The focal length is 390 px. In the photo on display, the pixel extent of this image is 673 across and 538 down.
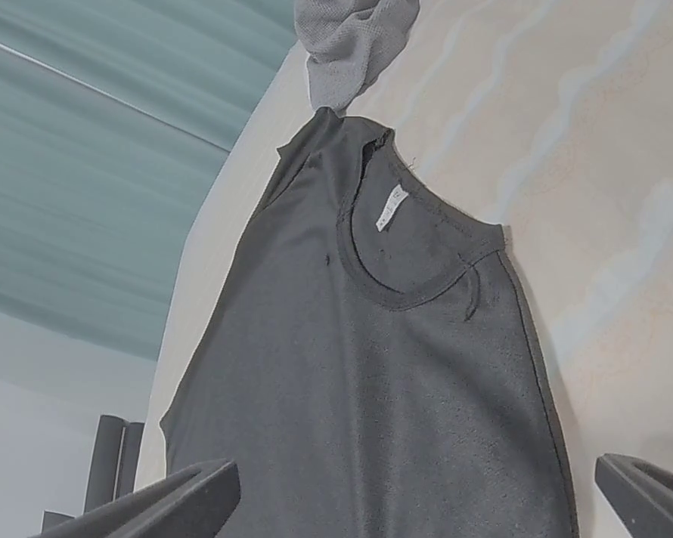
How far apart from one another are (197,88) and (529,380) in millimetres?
1753

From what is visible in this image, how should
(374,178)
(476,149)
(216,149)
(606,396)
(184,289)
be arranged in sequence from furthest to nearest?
(216,149) → (184,289) → (374,178) → (476,149) → (606,396)

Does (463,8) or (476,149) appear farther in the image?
(463,8)

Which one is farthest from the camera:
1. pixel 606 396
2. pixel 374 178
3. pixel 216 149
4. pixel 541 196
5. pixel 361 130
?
pixel 216 149

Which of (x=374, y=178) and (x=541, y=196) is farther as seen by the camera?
(x=374, y=178)

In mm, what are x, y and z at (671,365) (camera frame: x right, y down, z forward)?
(98, 29, 87)

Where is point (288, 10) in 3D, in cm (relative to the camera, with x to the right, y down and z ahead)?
(-21.8, -100.1, 138.2)

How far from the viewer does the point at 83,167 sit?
5.593ft

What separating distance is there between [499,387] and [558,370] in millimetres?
23

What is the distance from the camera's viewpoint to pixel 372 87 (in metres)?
0.382

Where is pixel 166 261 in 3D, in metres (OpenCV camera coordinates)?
(-0.944, -0.043, 2.136)

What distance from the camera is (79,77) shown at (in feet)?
4.697

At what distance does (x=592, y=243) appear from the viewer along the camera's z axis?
0.126 m

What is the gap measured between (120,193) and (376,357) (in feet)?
6.530

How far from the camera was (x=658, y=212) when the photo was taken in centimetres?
10.5

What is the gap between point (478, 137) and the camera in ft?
0.679

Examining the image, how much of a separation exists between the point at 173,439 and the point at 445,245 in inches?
22.88

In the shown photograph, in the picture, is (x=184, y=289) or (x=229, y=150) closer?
(x=184, y=289)

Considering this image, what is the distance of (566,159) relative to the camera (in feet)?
0.485

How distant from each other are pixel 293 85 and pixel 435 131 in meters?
0.681

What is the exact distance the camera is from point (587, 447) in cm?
10.3

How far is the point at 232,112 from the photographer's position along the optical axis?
5.349 feet

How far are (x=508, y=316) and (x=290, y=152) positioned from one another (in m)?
0.350
